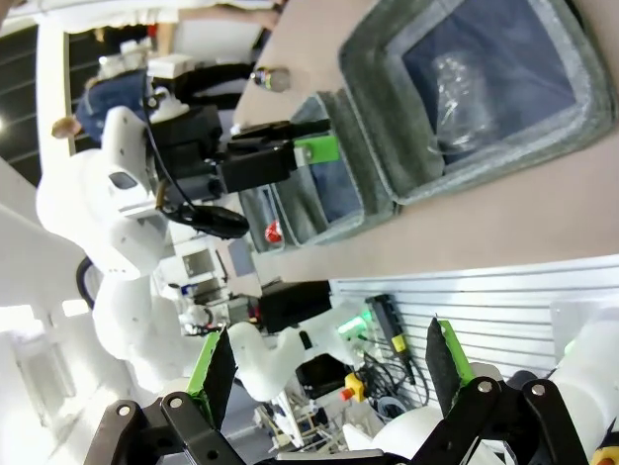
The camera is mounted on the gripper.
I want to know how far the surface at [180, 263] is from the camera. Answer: 634.0 cm
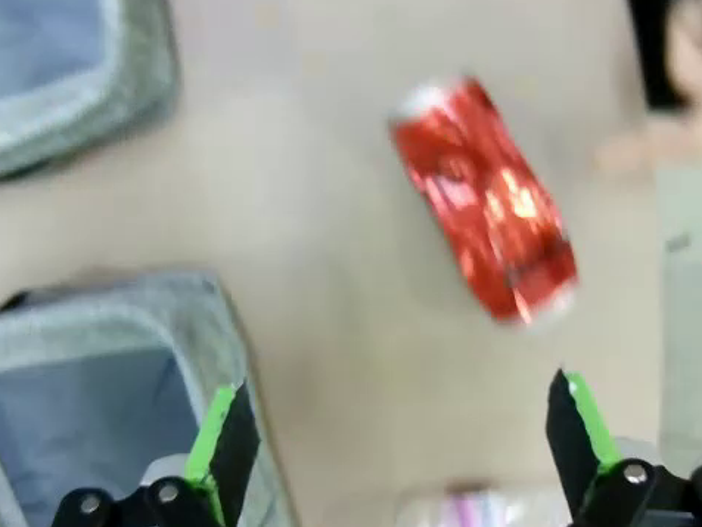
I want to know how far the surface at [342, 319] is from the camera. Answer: 30.2 cm
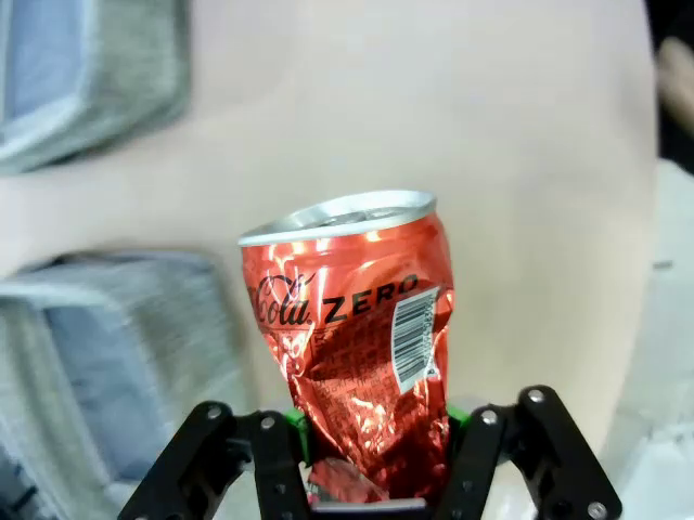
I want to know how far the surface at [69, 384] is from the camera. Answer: 29.0 cm
